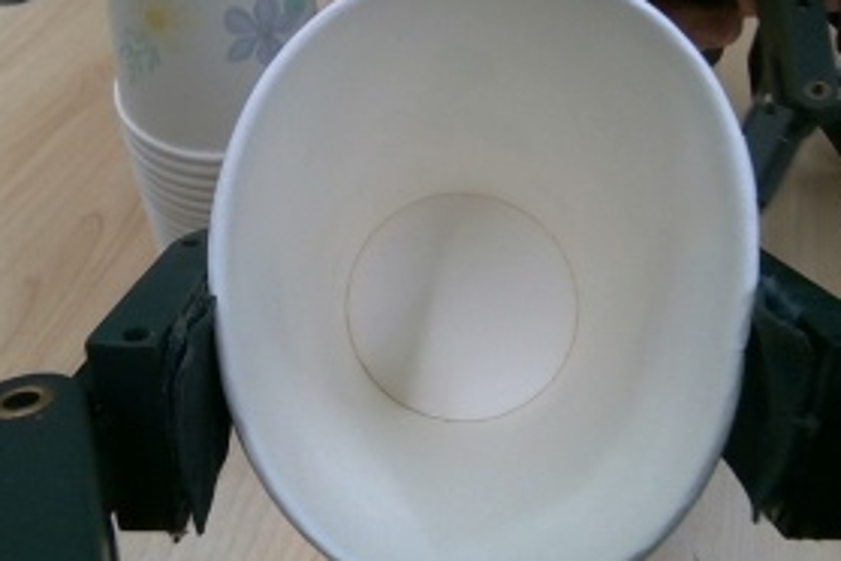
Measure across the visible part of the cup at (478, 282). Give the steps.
Actual span ≈ 6.9 cm
Opposite edges: (212, 282), (755, 282)
Span in the image = 755 - 212 = 543 px
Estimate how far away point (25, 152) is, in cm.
32.5
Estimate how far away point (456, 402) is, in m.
0.13
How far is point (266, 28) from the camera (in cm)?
18.3
